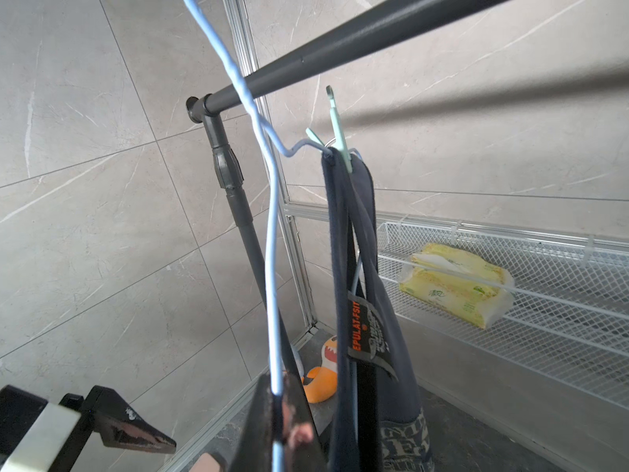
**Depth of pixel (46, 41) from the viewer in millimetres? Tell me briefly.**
393 millimetres or so.

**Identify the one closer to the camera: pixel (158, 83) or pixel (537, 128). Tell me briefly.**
Should be pixel (537, 128).

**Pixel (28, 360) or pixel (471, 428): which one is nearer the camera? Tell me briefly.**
Going with pixel (28, 360).

